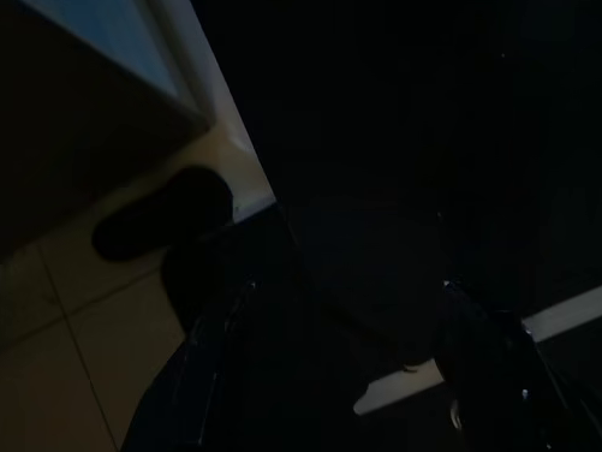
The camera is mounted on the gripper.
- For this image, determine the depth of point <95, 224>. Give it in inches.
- about 29.4in
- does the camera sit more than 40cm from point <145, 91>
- yes
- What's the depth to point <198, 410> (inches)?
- about 2.7in
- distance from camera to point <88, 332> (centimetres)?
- about 75.1cm
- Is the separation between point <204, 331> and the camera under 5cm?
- no
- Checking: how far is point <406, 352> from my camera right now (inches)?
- about 24.1in
